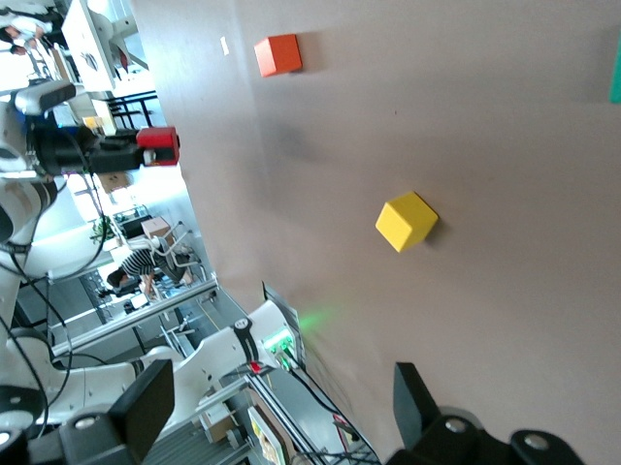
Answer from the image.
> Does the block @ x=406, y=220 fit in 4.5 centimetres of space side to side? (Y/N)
N
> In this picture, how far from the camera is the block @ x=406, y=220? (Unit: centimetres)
43.8 centimetres
